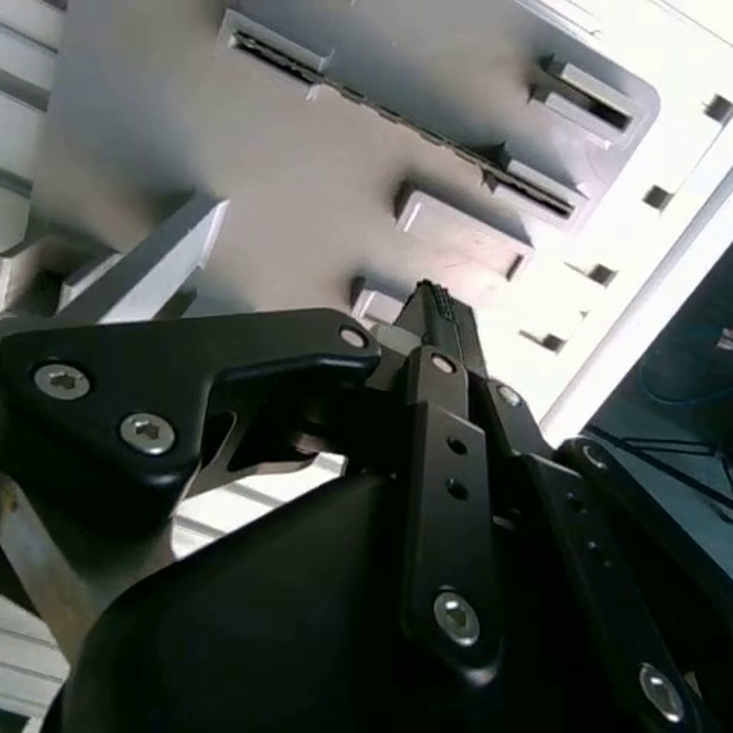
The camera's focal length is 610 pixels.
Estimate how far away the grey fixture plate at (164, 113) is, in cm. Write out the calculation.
Actual span ≈ 24.1 cm
Edges: (38, 154), (628, 154)
Span in the image = 628 - 38 = 590 px
Depth = focal length · actual span / span in the image = 610 · 24.1 / 590 = 24.9 cm
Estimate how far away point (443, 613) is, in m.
0.066
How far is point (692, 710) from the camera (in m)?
0.067
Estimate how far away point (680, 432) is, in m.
1.343
